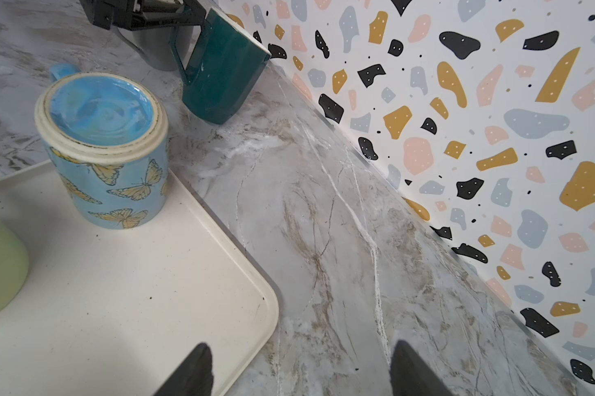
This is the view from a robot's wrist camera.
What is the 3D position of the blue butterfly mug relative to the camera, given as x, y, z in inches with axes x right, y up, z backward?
(-5.9, 2.2, -8.1)
